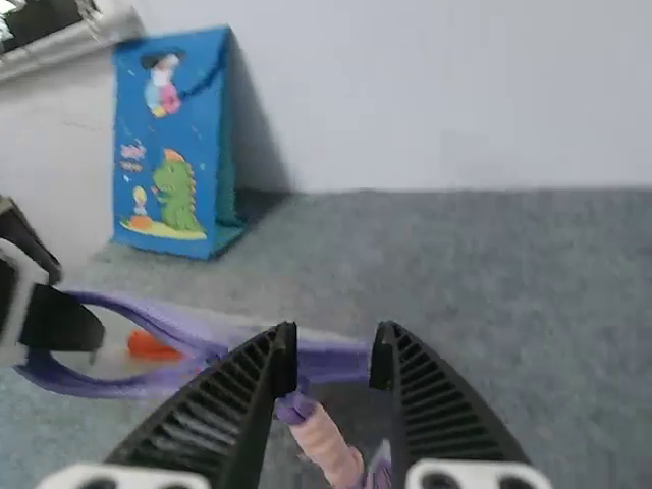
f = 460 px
What's the distance from my viewpoint to the point at (467, 91)?
43.4 centimetres
Next: the blue gift bag near (183, 143) or the point at (146, 453), which is closer to the camera?
The point at (146, 453)
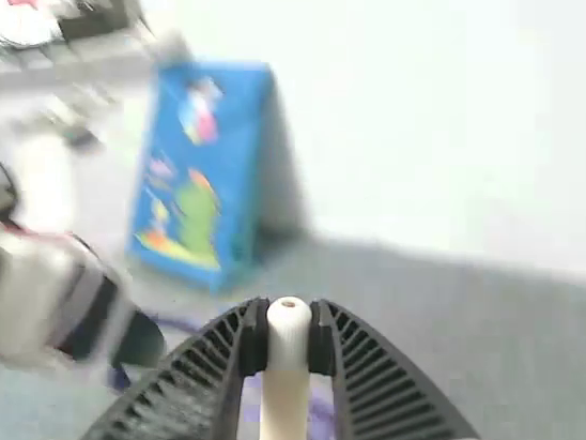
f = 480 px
What's the distance from my viewpoint to the point at (263, 327)?
12.1 centimetres
Next: the point at (568, 99) or the point at (318, 271), which is closer to the camera?
The point at (568, 99)
